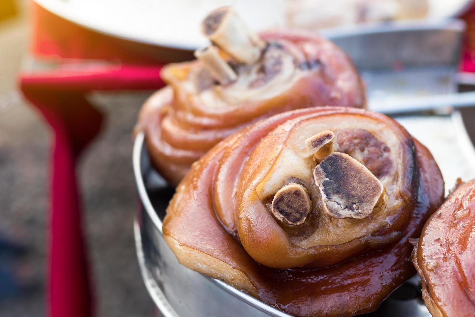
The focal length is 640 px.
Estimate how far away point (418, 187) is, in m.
0.348
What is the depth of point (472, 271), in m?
0.302
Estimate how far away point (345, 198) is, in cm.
30.6
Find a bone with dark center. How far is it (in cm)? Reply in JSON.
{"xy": [347, 187], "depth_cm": 30.6}
